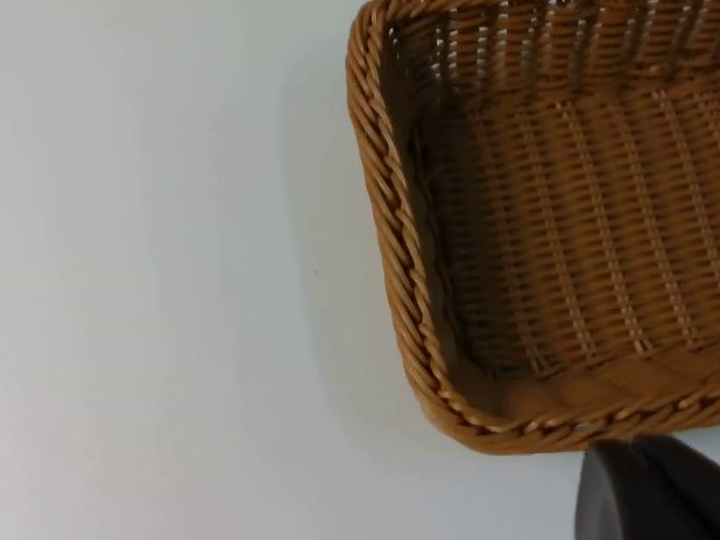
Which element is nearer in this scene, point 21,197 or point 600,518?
point 600,518

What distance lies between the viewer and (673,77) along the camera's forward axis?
0.370 meters

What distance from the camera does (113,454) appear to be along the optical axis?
307 mm

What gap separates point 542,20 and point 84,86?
0.735 feet

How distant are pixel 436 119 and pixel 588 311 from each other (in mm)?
119

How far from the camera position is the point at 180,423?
0.314 meters

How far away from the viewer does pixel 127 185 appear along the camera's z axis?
348 millimetres

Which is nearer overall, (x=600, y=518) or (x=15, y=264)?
(x=600, y=518)

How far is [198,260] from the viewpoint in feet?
1.111

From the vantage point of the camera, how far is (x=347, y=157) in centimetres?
36.3

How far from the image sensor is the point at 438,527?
1.008ft

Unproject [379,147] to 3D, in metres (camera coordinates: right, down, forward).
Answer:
(0.008, -0.049, 0.288)

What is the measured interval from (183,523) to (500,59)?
25.2 centimetres

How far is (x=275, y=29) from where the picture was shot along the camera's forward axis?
38.4 centimetres

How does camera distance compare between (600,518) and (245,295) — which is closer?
(600,518)

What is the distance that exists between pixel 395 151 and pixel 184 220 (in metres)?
0.116

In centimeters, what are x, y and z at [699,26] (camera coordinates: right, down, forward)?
(16.2, -11.7, 34.5)
